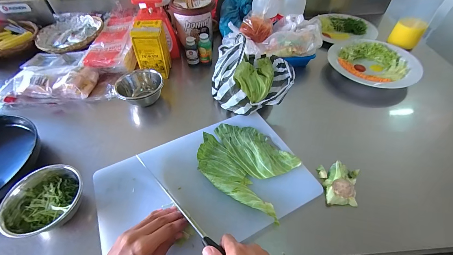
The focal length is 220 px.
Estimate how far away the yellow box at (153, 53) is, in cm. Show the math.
Edges: (151, 20), (164, 79)
Real size ≈ 15.7 cm
Apparent size = √((164 - 151)² + (79 - 20)²) = 60 px
Depth = focal length · real size / apparent size = 220 · 15.7 / 60 = 57.6 cm
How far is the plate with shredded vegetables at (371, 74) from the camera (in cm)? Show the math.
Edges: (327, 51), (422, 76)
Real size ≈ 26.9 cm
Apparent size = √((422 - 327)² + (76 - 51)²) = 98 px
Depth = focal length · real size / apparent size = 220 · 26.9 / 98 = 60.4 cm
